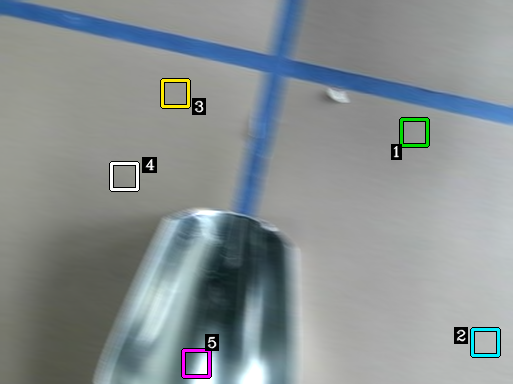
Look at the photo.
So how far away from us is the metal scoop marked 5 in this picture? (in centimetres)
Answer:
31.0 centimetres.
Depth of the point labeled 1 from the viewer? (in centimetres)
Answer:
34.4 centimetres.
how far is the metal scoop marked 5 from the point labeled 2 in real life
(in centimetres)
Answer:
16.6 centimetres.
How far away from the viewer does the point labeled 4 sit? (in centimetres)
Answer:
34.5 centimetres.
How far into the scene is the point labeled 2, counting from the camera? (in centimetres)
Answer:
33.3 centimetres.
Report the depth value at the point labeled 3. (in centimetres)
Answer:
34.9 centimetres.
